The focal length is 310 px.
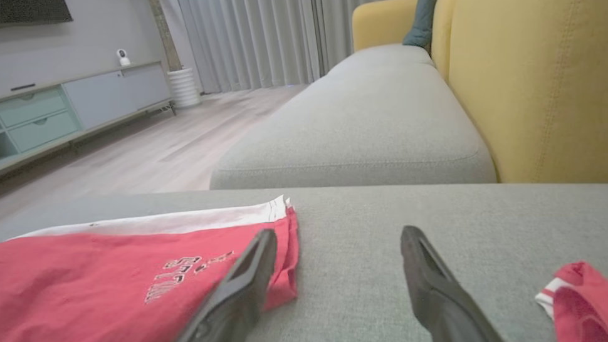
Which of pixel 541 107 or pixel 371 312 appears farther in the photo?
pixel 541 107

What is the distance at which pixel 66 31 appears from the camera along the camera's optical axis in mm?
2625

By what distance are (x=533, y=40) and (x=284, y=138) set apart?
0.449 meters

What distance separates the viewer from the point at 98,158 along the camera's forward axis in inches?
88.12

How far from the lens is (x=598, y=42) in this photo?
0.337 metres

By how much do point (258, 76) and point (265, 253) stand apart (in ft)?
13.588

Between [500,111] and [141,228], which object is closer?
[141,228]

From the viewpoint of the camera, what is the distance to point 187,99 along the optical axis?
3458 millimetres

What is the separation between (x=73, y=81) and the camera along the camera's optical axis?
2278 mm

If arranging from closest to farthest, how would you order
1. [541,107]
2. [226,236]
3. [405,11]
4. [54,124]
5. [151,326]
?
[151,326], [226,236], [541,107], [54,124], [405,11]

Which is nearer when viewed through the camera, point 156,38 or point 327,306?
point 327,306

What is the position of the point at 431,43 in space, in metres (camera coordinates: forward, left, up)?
(2.084, -0.846, 0.843)

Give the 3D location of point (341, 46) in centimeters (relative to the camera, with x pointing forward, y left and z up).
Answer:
(362.0, -43.2, 137.9)

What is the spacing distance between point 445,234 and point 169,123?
9.874 feet

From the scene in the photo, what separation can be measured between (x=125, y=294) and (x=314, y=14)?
376.9cm

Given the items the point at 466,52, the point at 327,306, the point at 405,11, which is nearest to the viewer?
the point at 327,306

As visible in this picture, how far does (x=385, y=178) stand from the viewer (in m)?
0.529

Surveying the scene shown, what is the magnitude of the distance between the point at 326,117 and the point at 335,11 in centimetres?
322.0

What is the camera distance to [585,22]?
34.0 cm

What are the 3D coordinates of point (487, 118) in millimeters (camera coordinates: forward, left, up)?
(605, -370, 107)

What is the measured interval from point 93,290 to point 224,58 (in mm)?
4185

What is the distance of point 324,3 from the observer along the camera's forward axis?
351.0 centimetres

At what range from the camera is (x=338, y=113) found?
734 millimetres
